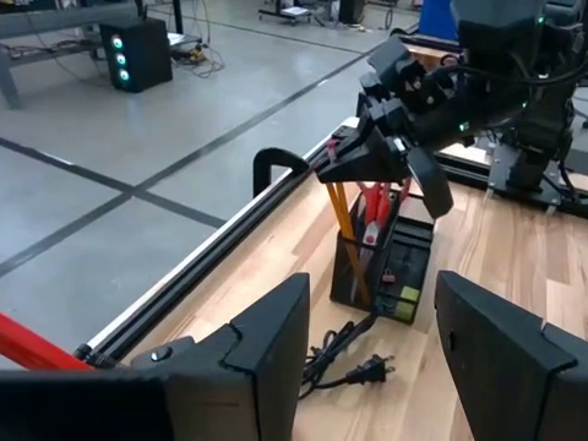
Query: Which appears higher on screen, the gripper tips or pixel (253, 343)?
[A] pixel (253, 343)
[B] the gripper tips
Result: [B] the gripper tips
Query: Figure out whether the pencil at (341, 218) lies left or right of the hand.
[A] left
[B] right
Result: [A] left
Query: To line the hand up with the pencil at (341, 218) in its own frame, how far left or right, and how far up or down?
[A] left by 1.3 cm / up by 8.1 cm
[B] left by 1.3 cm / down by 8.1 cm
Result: [B] left by 1.3 cm / down by 8.1 cm
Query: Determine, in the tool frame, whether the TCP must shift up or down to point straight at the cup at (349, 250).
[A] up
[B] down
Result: [B] down
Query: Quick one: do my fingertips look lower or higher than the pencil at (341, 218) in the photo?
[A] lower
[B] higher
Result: [A] lower
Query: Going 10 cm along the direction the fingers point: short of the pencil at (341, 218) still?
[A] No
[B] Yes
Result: [B] Yes
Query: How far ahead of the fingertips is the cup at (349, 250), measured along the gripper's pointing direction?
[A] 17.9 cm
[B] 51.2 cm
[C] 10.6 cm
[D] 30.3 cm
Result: [D] 30.3 cm
